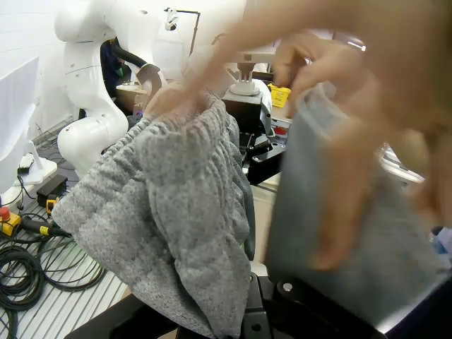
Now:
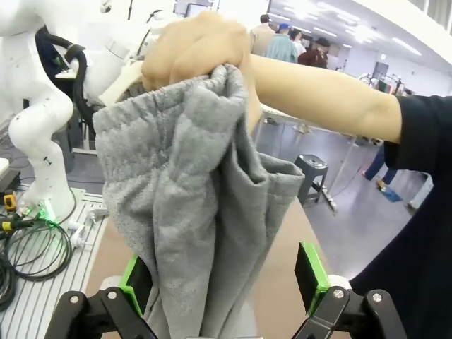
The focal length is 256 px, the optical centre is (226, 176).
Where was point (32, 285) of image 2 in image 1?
[59, 293]
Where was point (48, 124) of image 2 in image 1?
[99, 140]
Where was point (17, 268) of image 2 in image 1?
[47, 273]
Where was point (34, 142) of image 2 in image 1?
[82, 155]
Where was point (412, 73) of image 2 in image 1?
out of view
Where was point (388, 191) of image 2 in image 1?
[435, 241]
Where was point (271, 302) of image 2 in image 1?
out of view
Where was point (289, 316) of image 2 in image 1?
out of view
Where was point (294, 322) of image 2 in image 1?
out of view
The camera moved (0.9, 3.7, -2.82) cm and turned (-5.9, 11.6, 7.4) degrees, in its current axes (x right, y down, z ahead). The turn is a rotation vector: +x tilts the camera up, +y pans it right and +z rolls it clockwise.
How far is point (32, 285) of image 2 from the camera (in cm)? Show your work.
Same point in image 1: (59, 293)
Lens distortion: too large to triangulate
Estimated depth ~ 50.5 cm
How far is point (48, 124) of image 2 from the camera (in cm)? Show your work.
Same point in image 1: (99, 140)
Lens distortion: too large to triangulate
Estimated depth ~ 57.5 cm
